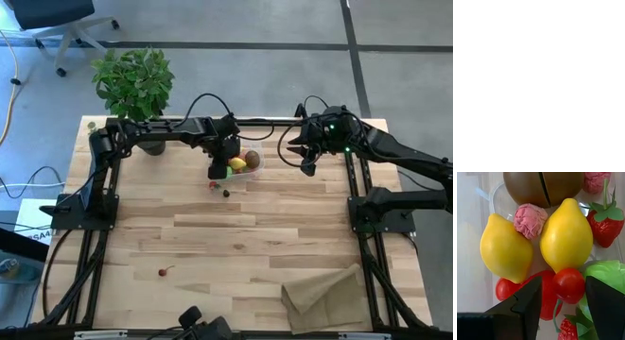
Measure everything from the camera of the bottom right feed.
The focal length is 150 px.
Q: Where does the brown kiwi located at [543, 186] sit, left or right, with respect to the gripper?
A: left
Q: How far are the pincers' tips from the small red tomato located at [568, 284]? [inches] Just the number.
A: 0.3
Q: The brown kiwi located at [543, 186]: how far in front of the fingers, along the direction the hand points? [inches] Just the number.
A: 1.0
